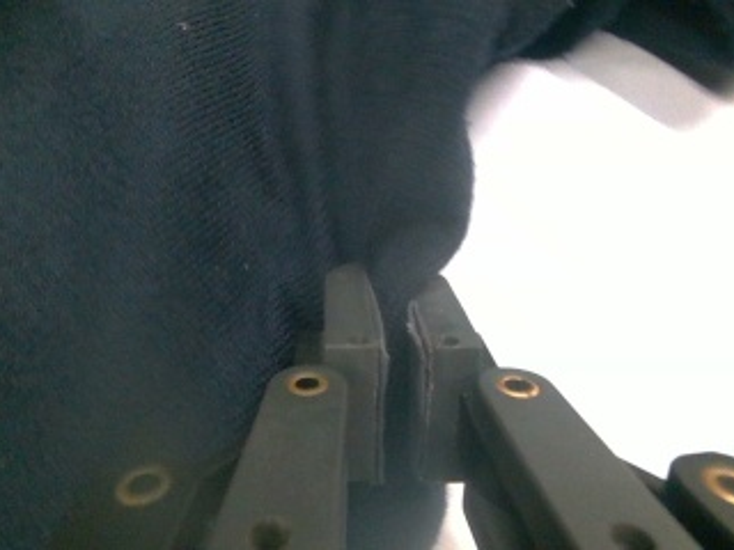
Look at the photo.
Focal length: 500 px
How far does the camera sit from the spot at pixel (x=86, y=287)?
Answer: 11.6 centimeters
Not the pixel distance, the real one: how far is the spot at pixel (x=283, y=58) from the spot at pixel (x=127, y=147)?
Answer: 5.3 centimeters
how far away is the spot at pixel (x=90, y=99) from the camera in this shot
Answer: 13.0 centimeters
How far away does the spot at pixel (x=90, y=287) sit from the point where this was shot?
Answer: 11.6 centimeters
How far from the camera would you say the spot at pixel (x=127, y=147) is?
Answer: 12.6 centimeters
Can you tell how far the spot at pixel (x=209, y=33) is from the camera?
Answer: 13.2 centimeters
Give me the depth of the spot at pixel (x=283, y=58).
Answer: 14.6 centimeters
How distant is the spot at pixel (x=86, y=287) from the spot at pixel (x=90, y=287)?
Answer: 0.1 centimeters
